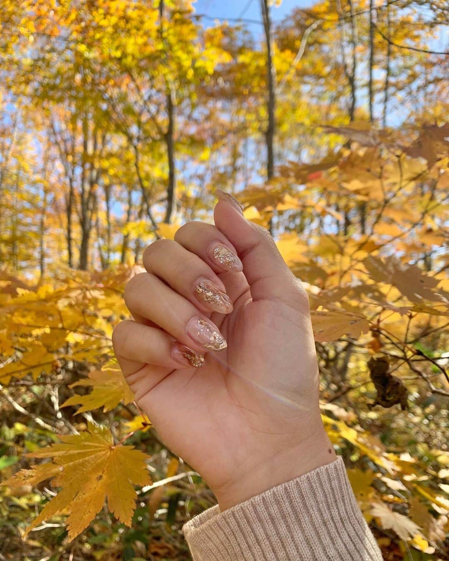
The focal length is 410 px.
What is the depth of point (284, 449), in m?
0.297
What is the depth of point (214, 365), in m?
0.343
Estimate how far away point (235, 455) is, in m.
0.297
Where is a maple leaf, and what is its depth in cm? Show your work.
Location: (87, 477)
Endpoints: (3, 484), (146, 468)
Size in the image = √((146 − 3)² + (484 − 468)²) = 144 px
Actual size ≈ 11.0 cm
Distance from the camera = focal length × actual size / size in the image = 410 × 11.0 / 144 = 31.3 cm
